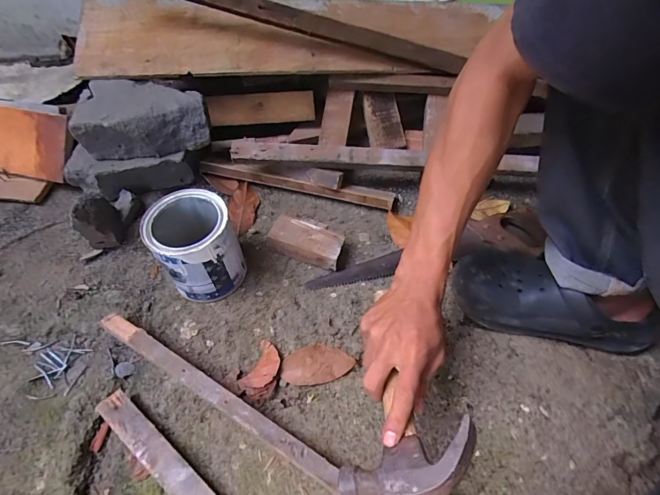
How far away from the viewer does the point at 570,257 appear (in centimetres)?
47.0

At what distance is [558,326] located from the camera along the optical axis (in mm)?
504

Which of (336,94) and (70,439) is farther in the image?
(336,94)

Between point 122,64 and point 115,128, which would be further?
point 122,64

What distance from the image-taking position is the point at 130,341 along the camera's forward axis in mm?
499

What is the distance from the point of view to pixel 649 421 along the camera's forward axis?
479mm

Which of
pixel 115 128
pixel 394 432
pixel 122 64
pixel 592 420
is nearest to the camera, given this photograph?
pixel 394 432

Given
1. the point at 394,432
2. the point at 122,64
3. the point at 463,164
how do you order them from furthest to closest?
the point at 122,64 → the point at 463,164 → the point at 394,432

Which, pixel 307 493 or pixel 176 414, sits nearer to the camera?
pixel 307 493

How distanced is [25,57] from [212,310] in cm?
81.1

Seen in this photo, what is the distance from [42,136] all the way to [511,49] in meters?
0.70

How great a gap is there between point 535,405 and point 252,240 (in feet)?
1.54

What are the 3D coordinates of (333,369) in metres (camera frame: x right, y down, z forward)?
(0.006, 0.166, 0.519)

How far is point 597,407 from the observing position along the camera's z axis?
1.592 feet

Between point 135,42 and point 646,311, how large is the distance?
0.87 m

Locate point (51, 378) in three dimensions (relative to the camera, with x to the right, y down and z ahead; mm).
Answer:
(-366, 173, 508)

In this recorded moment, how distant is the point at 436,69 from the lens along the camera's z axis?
663 mm

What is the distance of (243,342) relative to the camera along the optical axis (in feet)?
1.75

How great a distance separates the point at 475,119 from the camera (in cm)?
36.6

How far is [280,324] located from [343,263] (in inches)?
5.60

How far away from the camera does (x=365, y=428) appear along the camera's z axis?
1.544ft

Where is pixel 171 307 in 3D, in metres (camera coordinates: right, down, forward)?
(-0.232, 0.087, 0.561)

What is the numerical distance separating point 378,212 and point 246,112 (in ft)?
1.02
